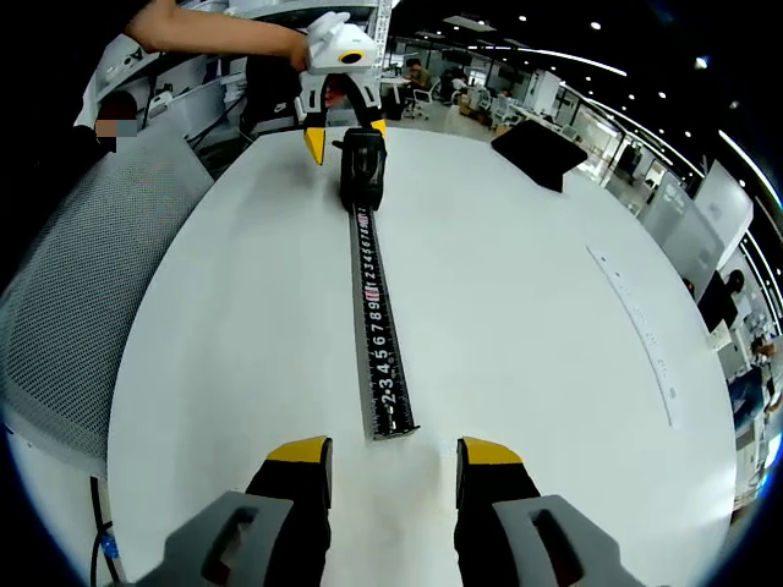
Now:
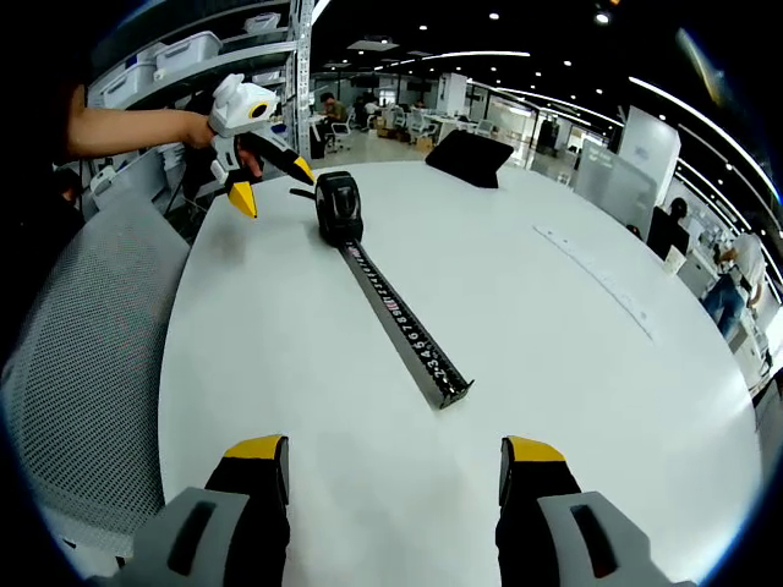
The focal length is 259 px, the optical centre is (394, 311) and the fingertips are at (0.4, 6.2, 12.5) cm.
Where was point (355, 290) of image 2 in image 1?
[345, 266]
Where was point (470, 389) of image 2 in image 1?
[416, 431]
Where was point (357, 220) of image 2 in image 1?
[378, 186]
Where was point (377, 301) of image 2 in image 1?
[358, 285]
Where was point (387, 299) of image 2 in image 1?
[371, 285]
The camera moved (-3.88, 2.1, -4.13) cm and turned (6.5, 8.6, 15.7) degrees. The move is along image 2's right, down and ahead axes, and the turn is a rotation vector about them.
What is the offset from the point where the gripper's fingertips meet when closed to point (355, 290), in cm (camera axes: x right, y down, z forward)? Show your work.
Match in image 1: (345, 266)
Lens distortion: small
Without the rotation = (345, 266) rotated by (-6.5, -8.6, -15.7) degrees = (298, 315)
Parallax in x = 298 - 355 = -57 px
Pixels from centre = 298 - 394 = -96 px
Depth = (focal length * move right - pixels from centre * move ahead) / parallax = (259 * (-3.88) - (-96) * (-4.13)) / (-57) = (-1004.92 - 396.48) / (-57) = -1401.4 / (-57) = 24.6 cm
Right of the camera = (x - centre x) * depth / focal length = (355 - 394) * 24.6 / 259 = -3.7 cm
Down from the camera = (y - centre y) * depth / focal length = (290 - 311) * 24.6 / 259 = -2.0 cm
From the fingertips = (right, down, depth) - fingertips = (-3.7, -2.0, 24.6) - (0.4, 6.2, 12.5) = (-4.1, -8.2, 12.1) cm
Is that point where the fingertips would close? no
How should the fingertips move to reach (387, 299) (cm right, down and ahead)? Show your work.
Match in image 1: (371, 285)
Lens distortion: small
Without the rotation = (371, 285) rotated by (-6.5, -8.6, -15.7) degrees = (329, 327)
Parallax in x = 329 - 387 = -58 px
Pixels from centre = 329 - 394 = -65 px
Depth = (focal length * move right - pixels from centre * move ahead) / parallax = (259 * (-3.88) - (-65) * (-4.13)) / (-58) = (-1004.92 - 268.45) / (-58) = -1273.37 / (-58) = 22.0 cm
Right of the camera = (x - centre x) * depth / focal length = (387 - 394) * 22.0 / 259 = -0.6 cm
Down from the camera = (y - centre y) * depth / focal length = (299 - 311) * 22.0 / 259 = -1.0 cm
From the fingertips = (right, down, depth) - fingertips = (-0.6, -1.0, 22.0) - (0.4, 6.2, 12.5) = (-1.0, -7.2, 9.5) cm
Is that point where the fingertips would close? no
